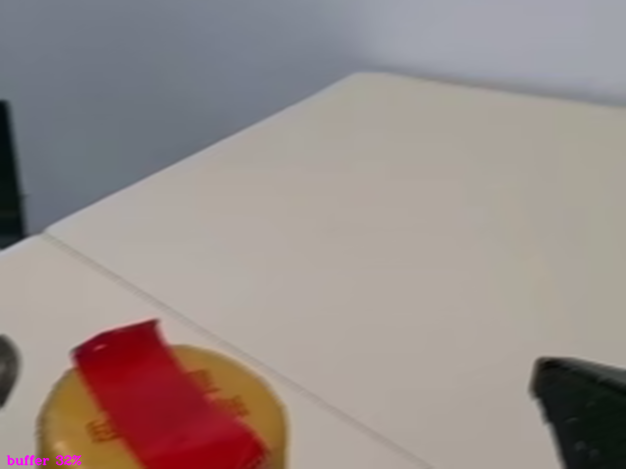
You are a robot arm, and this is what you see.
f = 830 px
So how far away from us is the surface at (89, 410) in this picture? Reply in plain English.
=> 8.8cm or so.
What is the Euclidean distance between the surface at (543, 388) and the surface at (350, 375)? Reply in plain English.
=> Roughly 36.4cm.
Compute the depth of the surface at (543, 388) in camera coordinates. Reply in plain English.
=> 10.7cm from the camera.
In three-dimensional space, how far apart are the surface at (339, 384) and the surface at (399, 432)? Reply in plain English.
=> Estimated: 5.2cm.
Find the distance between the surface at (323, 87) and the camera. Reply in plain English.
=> Approximately 99.0cm.
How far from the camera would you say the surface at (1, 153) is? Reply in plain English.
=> The camera is 87.8cm from the surface at (1, 153).
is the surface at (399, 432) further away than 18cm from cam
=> yes
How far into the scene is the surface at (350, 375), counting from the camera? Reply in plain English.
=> Somewhere near 46.6cm.
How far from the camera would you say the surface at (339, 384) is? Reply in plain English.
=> Roughly 45.9cm.
